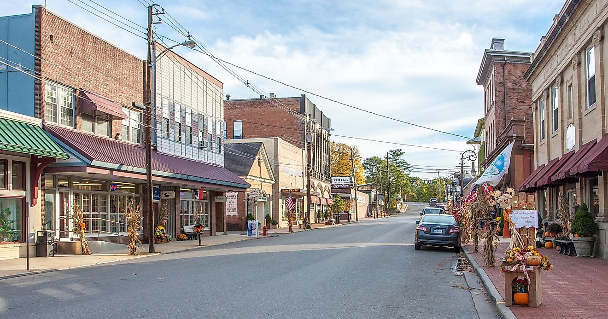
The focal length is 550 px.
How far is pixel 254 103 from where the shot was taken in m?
59.8

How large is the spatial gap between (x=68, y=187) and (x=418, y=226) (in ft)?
44.5

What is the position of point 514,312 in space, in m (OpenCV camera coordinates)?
(3.17, 2.30, 8.27)

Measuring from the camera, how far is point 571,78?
65.8 ft

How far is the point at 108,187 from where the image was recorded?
77.8 ft

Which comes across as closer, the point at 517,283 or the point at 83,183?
the point at 517,283

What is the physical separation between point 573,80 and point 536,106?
7.19 m

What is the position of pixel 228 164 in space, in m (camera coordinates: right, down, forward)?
(-5.62, 0.34, 40.72)

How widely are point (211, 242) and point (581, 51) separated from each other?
60.5 feet

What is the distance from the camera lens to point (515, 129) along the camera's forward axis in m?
32.8

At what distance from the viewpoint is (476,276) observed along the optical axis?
13430 millimetres

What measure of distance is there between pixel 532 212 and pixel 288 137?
4792cm

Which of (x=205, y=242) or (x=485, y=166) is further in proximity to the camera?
(x=485, y=166)

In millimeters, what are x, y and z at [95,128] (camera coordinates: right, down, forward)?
(-8563, -1284, 22516)

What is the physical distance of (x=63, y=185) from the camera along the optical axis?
21062 mm

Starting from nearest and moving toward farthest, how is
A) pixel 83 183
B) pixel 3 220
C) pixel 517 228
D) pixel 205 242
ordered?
1. pixel 517 228
2. pixel 3 220
3. pixel 83 183
4. pixel 205 242

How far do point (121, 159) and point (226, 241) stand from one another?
8.60 meters

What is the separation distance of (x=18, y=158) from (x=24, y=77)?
320cm

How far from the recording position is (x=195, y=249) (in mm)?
23469

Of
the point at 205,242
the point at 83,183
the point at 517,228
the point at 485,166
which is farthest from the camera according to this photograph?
the point at 485,166

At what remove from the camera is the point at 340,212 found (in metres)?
73.3

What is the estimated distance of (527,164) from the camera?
33.3m

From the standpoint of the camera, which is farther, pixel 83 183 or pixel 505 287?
pixel 83 183
